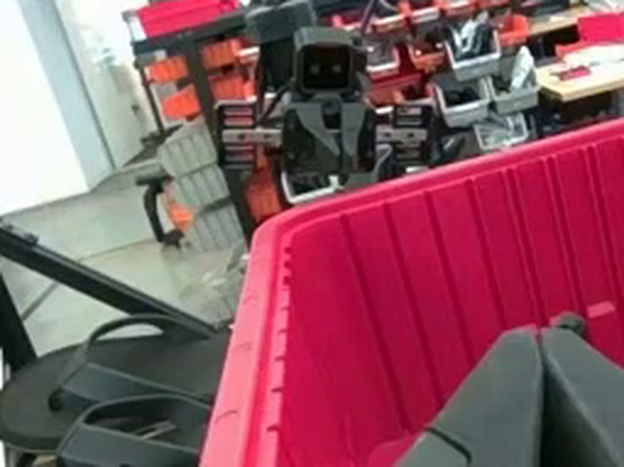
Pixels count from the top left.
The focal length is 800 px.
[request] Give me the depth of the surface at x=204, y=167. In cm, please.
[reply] 313 cm.
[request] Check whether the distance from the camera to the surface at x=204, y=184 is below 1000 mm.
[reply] No
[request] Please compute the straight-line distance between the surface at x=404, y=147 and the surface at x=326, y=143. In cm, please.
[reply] The distance is about 10 cm.
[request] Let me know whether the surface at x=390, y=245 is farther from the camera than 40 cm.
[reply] Yes
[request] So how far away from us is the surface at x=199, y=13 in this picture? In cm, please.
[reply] Looks like 285 cm.
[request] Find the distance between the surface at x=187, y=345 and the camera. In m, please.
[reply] Somewhere near 0.82 m.
